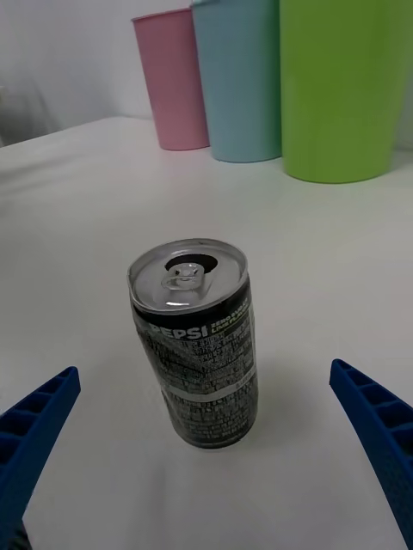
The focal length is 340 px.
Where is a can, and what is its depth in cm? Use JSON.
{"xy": [195, 315], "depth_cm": 12.5}
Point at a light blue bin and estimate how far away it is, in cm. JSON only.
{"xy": [238, 54], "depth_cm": 47.2}
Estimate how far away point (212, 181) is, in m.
0.514
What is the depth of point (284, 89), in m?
0.440
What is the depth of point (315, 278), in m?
0.293
